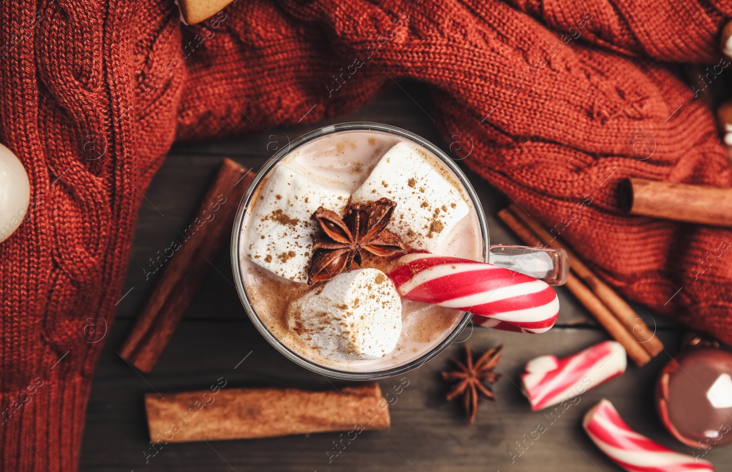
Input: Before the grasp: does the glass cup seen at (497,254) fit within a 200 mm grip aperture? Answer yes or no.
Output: Yes.
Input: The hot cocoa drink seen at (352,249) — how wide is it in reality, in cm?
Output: 7.7 cm.
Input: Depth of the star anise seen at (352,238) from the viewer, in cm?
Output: 22.0 cm.
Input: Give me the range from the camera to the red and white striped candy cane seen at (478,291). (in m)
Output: 0.216 m.
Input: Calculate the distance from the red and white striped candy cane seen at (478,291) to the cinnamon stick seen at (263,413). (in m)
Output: 0.108 m.
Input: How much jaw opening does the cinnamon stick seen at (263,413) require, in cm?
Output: 1.9 cm.
